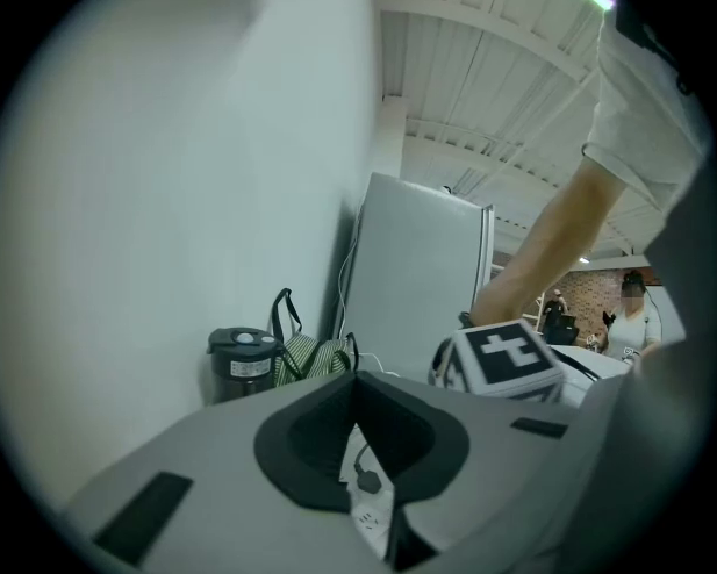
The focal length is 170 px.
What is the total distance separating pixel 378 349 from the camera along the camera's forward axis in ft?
2.466

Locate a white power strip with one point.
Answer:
[366,517]

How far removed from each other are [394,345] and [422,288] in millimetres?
284

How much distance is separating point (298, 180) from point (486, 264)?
0.876 metres

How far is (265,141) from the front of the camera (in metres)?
0.236

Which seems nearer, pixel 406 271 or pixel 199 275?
pixel 199 275

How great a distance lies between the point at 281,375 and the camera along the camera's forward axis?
1.111 feet

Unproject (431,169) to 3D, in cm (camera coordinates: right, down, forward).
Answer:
(139.7, -223.0, 280.1)

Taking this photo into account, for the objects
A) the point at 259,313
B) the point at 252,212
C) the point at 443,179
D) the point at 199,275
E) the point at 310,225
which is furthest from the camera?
the point at 443,179

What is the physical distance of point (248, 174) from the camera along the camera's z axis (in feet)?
0.747

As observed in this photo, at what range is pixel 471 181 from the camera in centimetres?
277.7

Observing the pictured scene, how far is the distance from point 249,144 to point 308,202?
262 millimetres

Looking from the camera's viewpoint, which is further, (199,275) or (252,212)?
(252,212)

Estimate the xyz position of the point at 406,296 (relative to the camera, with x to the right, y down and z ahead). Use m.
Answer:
(0.208, 0.044, 0.752)

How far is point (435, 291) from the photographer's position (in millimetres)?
761

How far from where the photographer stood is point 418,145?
214.6 cm

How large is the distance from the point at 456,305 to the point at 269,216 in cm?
82.1

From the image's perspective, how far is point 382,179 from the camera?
0.707 m
